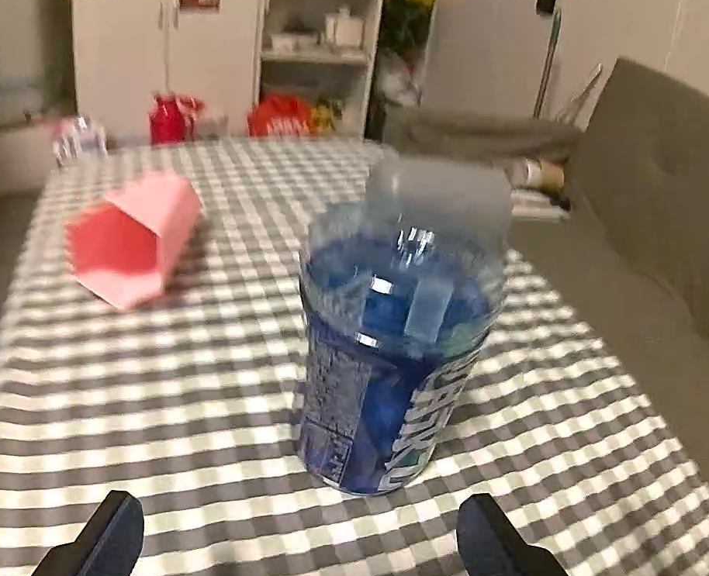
Report the depth value at the spot at pixel [281, 523]. Answer in inches. Answer: 7 inches.
Which one is farther, camera-wise: the spot at pixel [596, 263] or the spot at pixel [472, 392]? Answer: The more distant is the spot at pixel [596, 263].
the depth at the spot at pixel [468, 95] in inches? Answer: Around 73 inches.
Tell me the distance from the camera to the spot at pixel [401, 150]. Answer in inches. Answer: Looks like 44 inches.
which of the spot at pixel [33, 154] and the spot at pixel [337, 16] does the camera see from farther away Answer: The spot at pixel [337, 16] lies farther out.
